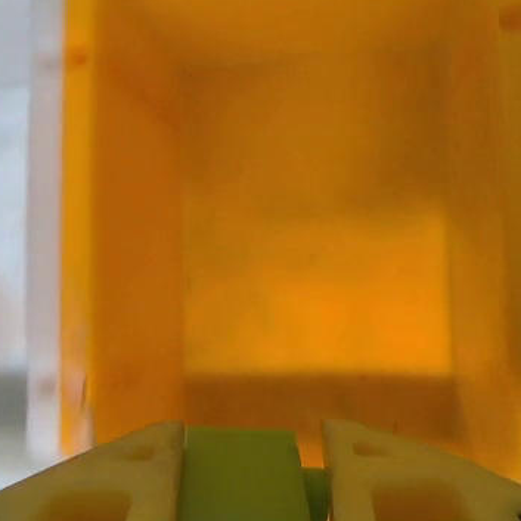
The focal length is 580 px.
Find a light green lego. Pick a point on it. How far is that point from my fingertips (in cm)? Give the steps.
Where the fingertips would meet: at (250, 449), depth ≈ 9.3 cm
Light green lego: at (236, 514), depth ≈ 6.5 cm
Forward = object depth − fingertip depth = 6.5 − 9.3 = -2.8 cm
Right of the fingertips ≈ -0.2 cm
Down from the fingertips ≈ -0.3 cm
Straight-line distance = √(forward² + right² + down²) = √((-2.8)² + (-0.2)² + (-0.3)²) = 2.8 cm
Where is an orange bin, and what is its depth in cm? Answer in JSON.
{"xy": [114, 216], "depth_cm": 16.5}
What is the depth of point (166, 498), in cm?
6.7
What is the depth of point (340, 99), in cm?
21.6
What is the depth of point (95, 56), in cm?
15.5
